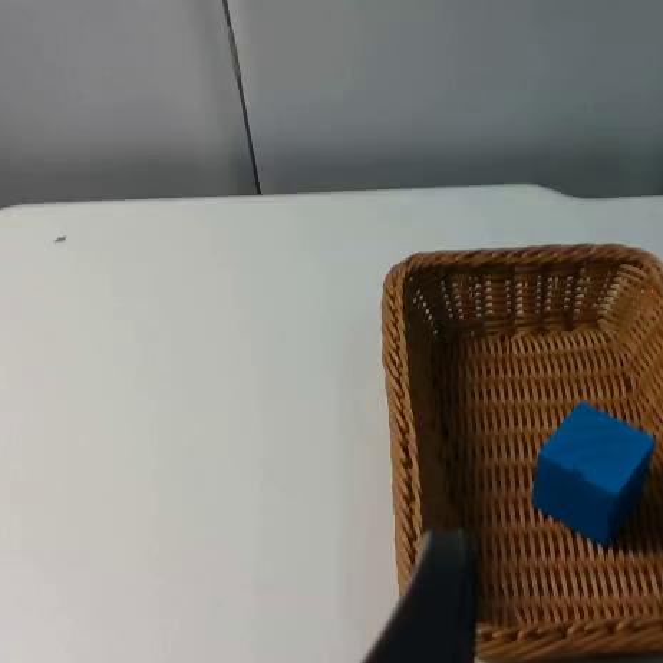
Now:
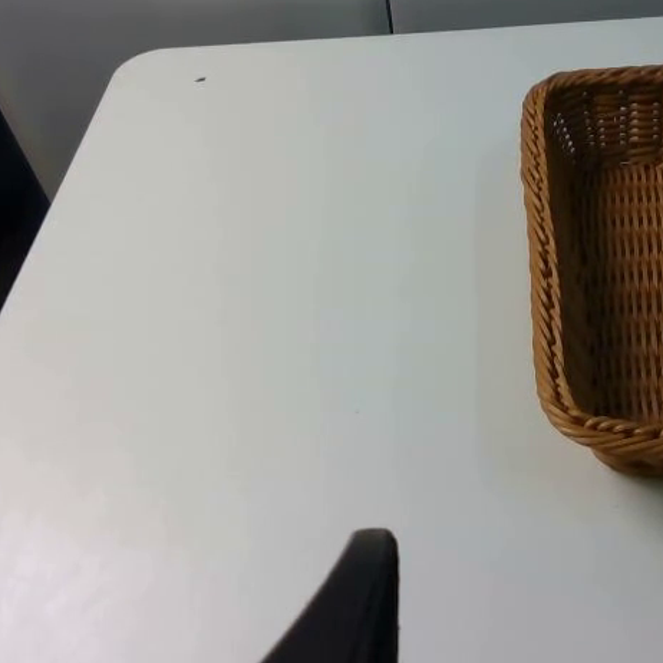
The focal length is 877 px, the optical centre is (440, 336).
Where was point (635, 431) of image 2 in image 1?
[493, 634]
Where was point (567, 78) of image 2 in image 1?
[424, 259]
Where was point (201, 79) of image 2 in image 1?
[61, 239]
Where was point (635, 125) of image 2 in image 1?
[489, 300]
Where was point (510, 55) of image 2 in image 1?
[373, 219]
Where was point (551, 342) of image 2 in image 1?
[412, 537]
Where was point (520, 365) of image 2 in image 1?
[384, 548]
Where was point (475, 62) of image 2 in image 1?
[340, 226]
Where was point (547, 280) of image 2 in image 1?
[408, 471]
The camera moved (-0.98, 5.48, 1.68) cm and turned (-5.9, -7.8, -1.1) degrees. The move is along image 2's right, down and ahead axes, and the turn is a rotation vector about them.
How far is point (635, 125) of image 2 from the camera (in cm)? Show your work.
Same point in image 1: (489, 300)
Lens distortion: small
Without the rotation = (489, 300) rotated by (5.9, 7.8, 1.1) degrees = (613, 209)
Shift in y = 209 − 125 = 84 px
Pixels from centre = 209 − 336 = -127 px
Depth = (focal length × move down − pixels from centre × move ahead) ÷ shift = (877 × 5.48 − (-127) × 1.68) ÷ 84 = (4805.96 − (-213.36)) ÷ 84 = 5019.32 ÷ 84 = 59.8 cm
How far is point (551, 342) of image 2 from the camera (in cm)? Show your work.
Same point in image 1: (412, 537)
Lens distortion: small
Without the rotation = (412, 537) rotated by (5.9, 7.8, 1.1) degrees = (528, 445)
Shift in y = 445 − 342 = 103 px
Pixels from centre = 445 − 336 = 109 px
Depth = (focal length × move down − pixels from centre × move ahead) ÷ shift = (877 × 5.48 − 109 × 1.68) ÷ 103 = (4805.96 − 183.12) ÷ 103 = 4622.84 ÷ 103 = 44.9 cm
